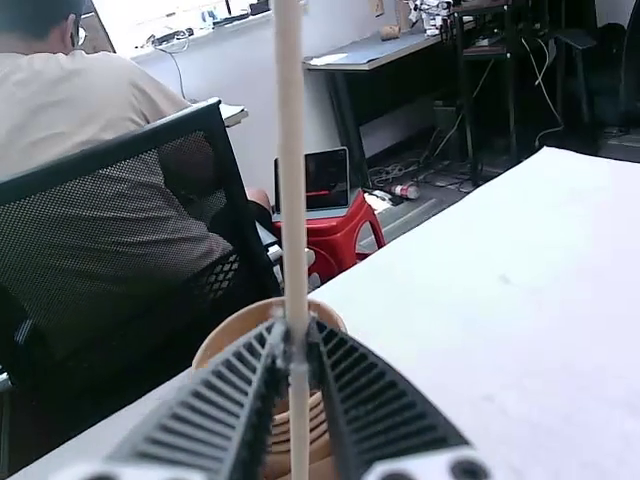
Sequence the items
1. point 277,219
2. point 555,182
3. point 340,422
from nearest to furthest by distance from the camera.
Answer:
1. point 340,422
2. point 555,182
3. point 277,219

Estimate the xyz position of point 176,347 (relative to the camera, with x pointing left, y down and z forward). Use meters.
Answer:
(0.255, 0.188, 0.799)

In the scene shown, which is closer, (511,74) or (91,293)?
(91,293)

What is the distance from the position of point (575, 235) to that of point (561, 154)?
0.748ft

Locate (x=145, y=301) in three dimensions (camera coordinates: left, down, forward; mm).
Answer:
(295, 101, 761)

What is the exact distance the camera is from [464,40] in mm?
2060

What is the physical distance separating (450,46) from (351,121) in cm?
62.5

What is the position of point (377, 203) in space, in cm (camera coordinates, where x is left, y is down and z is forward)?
(-31.1, -20.8, 248.4)

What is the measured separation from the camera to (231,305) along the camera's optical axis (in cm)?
83.7

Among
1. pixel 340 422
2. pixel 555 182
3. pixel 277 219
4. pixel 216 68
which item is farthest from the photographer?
pixel 216 68

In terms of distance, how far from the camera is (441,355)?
41.7 centimetres

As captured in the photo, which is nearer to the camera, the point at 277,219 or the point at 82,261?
the point at 82,261

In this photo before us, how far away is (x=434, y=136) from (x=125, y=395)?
2.510 meters

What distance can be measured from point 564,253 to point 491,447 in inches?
10.03

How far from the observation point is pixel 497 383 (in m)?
0.378

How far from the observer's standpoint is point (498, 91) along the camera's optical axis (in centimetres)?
216.1

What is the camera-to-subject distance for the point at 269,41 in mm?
2296

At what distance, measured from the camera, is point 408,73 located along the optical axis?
2633 mm

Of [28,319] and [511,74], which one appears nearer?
[28,319]

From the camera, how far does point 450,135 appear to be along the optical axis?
270.0 centimetres

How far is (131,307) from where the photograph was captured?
75.0cm

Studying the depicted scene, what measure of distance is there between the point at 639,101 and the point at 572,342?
5.094 feet

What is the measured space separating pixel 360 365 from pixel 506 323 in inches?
14.59
